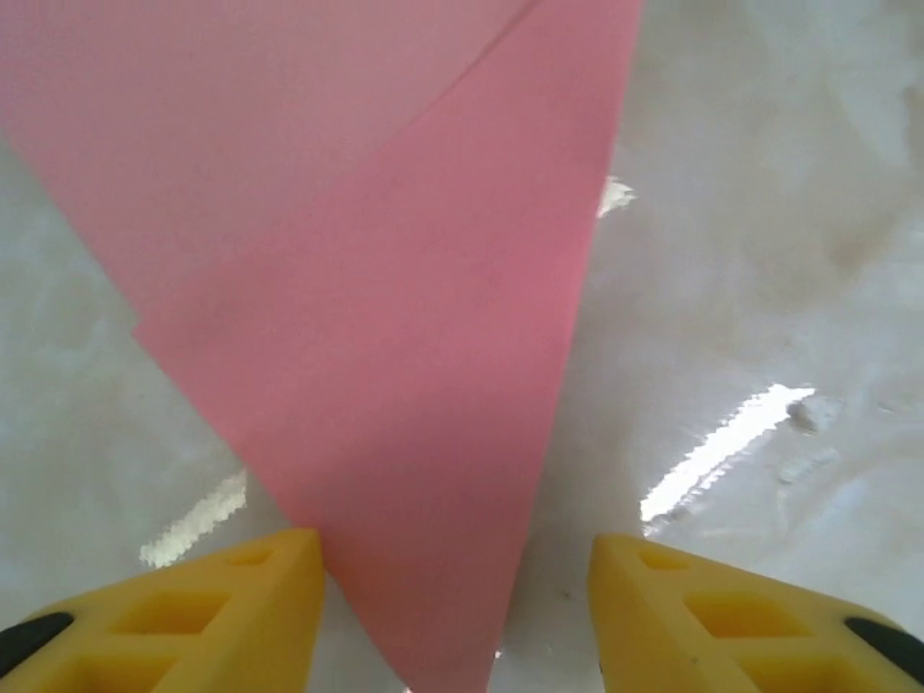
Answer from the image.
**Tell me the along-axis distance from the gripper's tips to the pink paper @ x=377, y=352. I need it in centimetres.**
roughly 2.1 cm

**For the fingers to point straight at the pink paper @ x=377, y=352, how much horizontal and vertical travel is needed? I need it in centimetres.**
left: 1.4 cm, up: 2.7 cm

